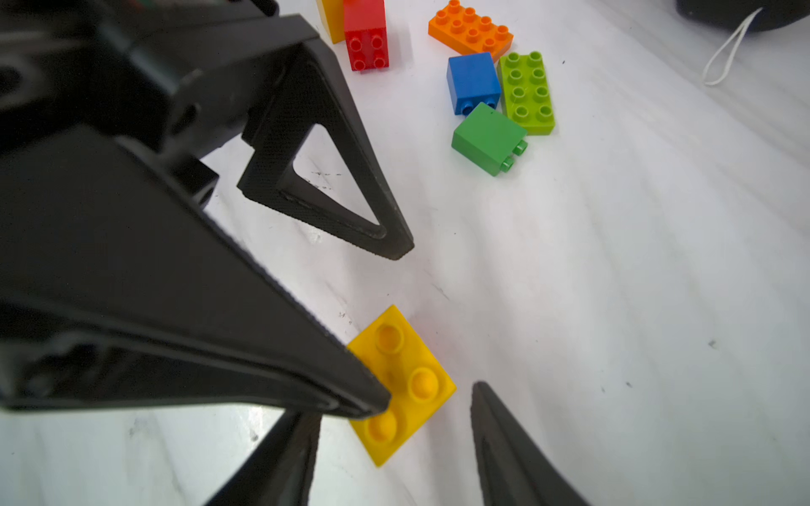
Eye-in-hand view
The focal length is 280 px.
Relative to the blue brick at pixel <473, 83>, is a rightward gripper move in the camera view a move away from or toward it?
Toward.

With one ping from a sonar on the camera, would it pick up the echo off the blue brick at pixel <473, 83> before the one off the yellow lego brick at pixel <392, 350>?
No.

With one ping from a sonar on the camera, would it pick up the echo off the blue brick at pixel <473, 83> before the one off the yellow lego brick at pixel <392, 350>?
No.

